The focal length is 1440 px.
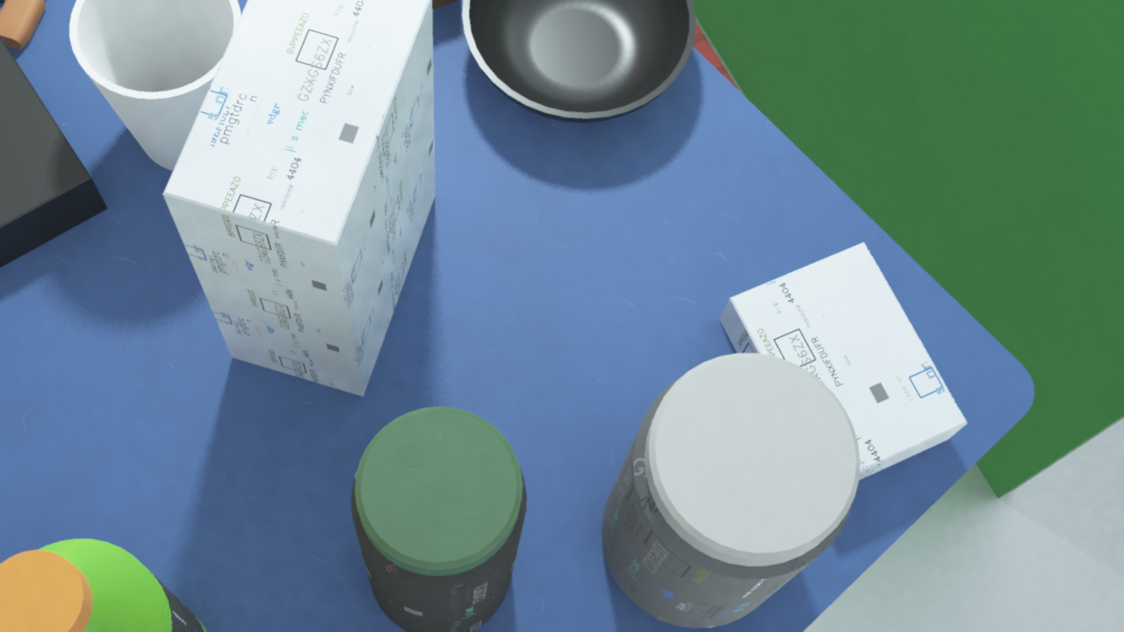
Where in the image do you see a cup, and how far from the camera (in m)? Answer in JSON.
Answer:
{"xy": [154, 62], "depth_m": 0.662}

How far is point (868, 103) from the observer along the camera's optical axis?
123.5 cm

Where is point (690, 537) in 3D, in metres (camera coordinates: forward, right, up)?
(0.491, 0.044, -0.076)

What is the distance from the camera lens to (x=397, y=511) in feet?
1.547

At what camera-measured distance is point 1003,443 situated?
1274 mm

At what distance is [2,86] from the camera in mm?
642

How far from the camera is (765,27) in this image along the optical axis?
1.355 meters

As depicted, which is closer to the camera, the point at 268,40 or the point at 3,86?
the point at 268,40

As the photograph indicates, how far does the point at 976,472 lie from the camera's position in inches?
52.62

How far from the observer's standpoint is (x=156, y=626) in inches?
18.90

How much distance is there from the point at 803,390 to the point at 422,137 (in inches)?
7.59

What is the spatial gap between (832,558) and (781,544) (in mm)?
151

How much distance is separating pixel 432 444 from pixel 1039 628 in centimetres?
96.5

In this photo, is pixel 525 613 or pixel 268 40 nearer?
pixel 268 40

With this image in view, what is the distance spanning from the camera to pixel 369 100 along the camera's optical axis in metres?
0.501

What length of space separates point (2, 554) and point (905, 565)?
89.4cm

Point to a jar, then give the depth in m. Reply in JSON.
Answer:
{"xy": [729, 489], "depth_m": 0.492}

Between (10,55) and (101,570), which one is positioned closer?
(101,570)

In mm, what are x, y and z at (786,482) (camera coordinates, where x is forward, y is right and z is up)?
(495, 77, -57)
